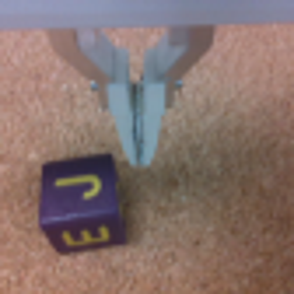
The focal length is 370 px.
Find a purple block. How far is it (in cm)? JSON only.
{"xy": [78, 208], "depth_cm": 16.7}
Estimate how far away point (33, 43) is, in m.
0.291
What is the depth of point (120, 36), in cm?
28.9
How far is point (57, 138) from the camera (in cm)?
23.5
